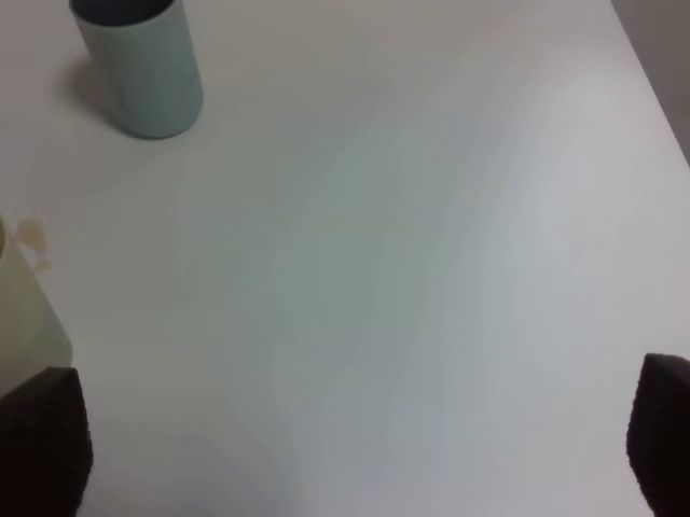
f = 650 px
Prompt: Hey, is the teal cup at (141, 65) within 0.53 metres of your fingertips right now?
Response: Yes.

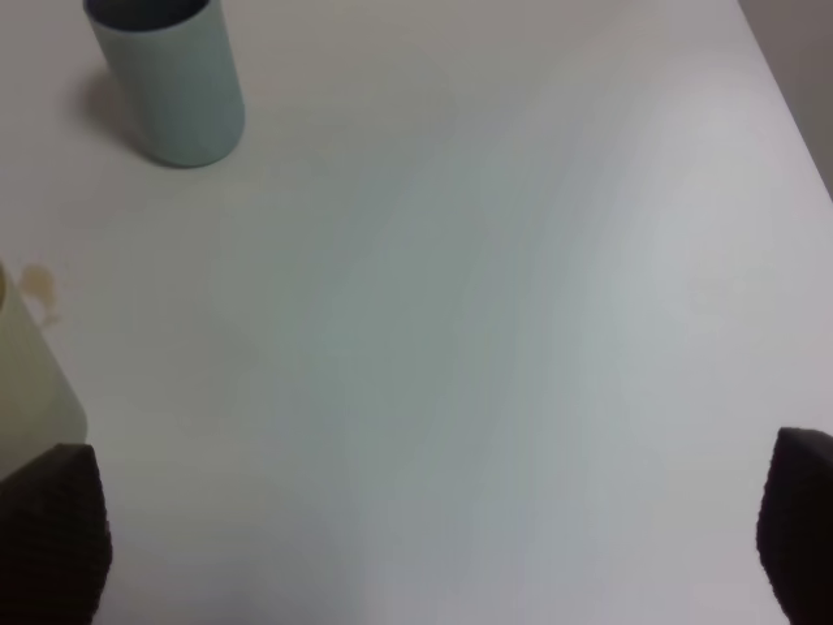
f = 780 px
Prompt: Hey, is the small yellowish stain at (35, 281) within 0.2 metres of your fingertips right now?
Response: No.

